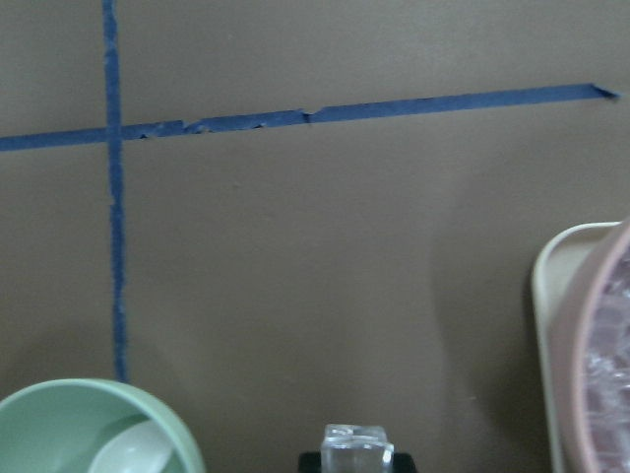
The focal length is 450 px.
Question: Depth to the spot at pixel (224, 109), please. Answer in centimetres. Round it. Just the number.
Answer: 30

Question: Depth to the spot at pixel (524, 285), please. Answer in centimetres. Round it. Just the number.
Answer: 27

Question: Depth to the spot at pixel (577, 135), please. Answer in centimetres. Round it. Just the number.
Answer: 28

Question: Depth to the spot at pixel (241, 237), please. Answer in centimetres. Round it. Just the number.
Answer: 29

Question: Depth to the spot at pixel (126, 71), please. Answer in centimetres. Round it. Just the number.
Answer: 30

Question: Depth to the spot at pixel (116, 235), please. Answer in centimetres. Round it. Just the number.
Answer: 29

